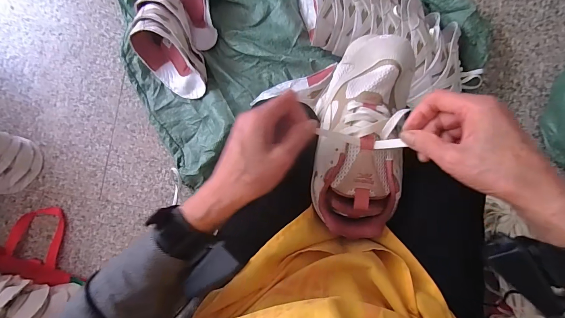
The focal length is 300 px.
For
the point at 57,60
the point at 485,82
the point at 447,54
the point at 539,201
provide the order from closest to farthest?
the point at 539,201 → the point at 447,54 → the point at 485,82 → the point at 57,60

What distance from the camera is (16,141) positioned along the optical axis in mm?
738

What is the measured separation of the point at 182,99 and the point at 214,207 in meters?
0.581

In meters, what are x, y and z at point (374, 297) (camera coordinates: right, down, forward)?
(0.097, 0.145, 0.317)

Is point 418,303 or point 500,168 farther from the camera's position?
point 418,303

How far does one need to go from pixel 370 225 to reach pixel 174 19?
612mm

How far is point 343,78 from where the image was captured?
1.215 feet

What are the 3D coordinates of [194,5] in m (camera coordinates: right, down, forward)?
(-0.220, -0.387, 0.757)

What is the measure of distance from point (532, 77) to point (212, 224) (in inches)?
31.96

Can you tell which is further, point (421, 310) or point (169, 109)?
point (169, 109)

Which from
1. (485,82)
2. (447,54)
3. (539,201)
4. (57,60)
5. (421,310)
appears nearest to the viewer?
(539,201)

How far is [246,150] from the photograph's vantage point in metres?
0.265

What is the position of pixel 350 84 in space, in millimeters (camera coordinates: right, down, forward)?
(81, -88, 356)

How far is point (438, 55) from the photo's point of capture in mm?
622

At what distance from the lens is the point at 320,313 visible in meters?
0.218

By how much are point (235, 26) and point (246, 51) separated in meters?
0.074

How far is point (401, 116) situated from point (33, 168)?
0.887 m

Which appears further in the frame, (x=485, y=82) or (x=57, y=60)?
(x=57, y=60)

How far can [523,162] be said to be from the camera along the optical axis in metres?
0.234

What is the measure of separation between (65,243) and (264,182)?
29.29 inches

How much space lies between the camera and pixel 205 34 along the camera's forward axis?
2.470 ft

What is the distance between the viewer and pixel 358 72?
0.363 m

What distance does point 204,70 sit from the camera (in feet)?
2.410
